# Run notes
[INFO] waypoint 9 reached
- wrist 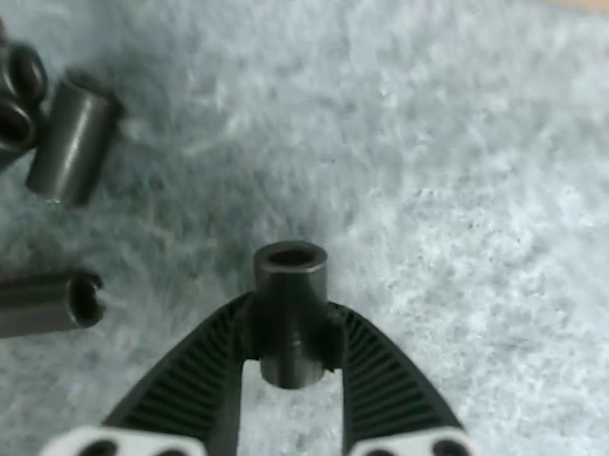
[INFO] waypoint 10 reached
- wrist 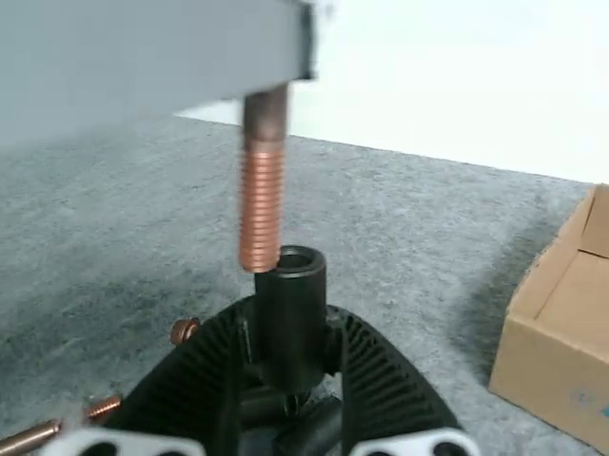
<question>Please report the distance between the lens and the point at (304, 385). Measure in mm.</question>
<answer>Estimated at 117mm.</answer>
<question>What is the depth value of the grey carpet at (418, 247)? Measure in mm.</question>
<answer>It's roughly 311mm from the lens.</answer>
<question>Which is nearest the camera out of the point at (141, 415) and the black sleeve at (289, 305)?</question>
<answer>Looks like the point at (141, 415).</answer>
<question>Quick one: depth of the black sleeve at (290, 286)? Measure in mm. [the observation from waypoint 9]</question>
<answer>Around 105mm.</answer>
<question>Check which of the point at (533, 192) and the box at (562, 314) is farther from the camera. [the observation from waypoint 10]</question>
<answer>The point at (533, 192) is more distant.</answer>
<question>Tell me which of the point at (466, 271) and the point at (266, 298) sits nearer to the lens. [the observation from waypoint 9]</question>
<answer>It looks like the point at (266, 298) is nearer.</answer>
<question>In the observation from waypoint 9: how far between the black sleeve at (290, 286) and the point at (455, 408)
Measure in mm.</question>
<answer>The distance is about 73mm.</answer>
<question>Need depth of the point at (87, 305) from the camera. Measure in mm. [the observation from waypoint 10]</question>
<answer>271mm or so.</answer>
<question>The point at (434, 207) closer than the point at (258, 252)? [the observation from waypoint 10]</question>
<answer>no</answer>
